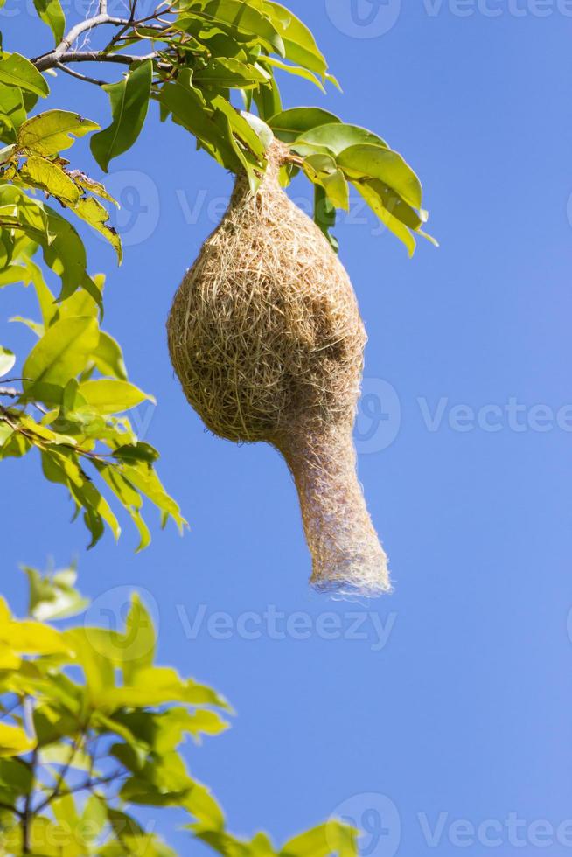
Query: the green leaf at (124, 114), width
a) 0.3ft
b) 0.2ft
c) 0.1ft
Result: c)
Query: Let me know the length of the green leaf at (124, 114).
a) 0.3ft
b) 0.5ft
Result: a)
Query: what is distance of the yellow-green leaf at (53, 131) to the camera
a) 8.3ft
b) 4.5ft
c) 15.4ft
d) 28.6ft
Result: b)
Query: What is the depth value of the green leaf at (124, 114)?
a) 4.7ft
b) 8.0ft
Result: a)
